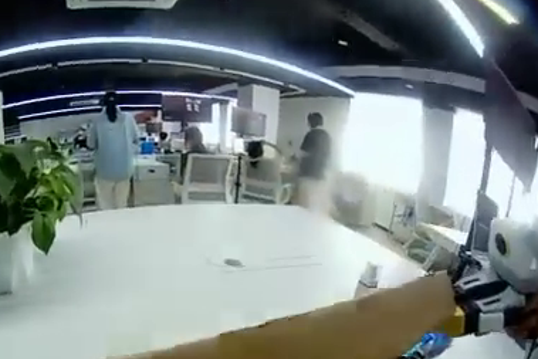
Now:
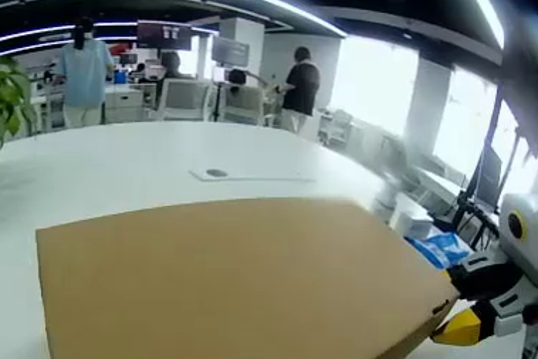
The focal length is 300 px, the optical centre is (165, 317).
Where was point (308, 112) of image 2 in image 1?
[323, 178]
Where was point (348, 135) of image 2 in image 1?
[363, 194]
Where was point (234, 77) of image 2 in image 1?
[253, 148]
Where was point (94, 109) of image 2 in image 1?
[123, 182]
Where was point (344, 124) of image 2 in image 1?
[358, 183]
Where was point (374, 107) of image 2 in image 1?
[385, 164]
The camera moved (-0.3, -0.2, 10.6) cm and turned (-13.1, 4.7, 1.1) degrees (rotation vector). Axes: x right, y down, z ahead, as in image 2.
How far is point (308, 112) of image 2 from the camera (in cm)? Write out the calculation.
Same point in image 1: (323, 178)
Lens distortion: too large to triangulate
Depth by eye ≈ 247.1 cm
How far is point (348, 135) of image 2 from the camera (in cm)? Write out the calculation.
Same point in image 1: (363, 194)
Lens distortion: too large to triangulate
Depth by eye ≈ 316.0 cm
